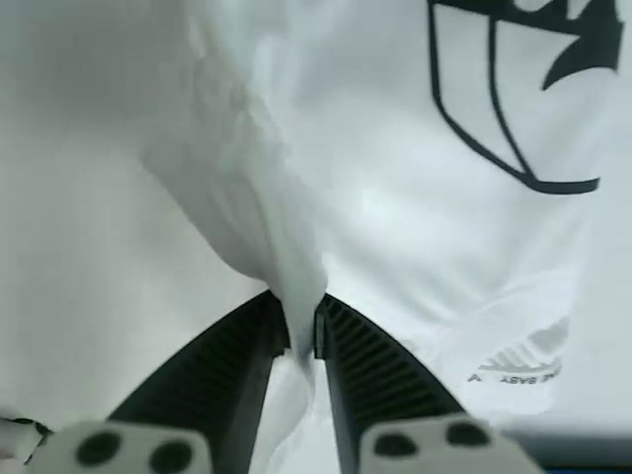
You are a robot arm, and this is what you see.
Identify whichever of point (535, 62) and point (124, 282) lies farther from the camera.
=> point (124, 282)
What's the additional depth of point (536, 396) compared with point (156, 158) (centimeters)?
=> 4.8
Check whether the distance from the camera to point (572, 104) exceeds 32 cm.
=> No.
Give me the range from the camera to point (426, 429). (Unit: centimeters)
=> 7.7
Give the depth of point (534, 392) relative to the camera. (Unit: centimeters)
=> 21.0
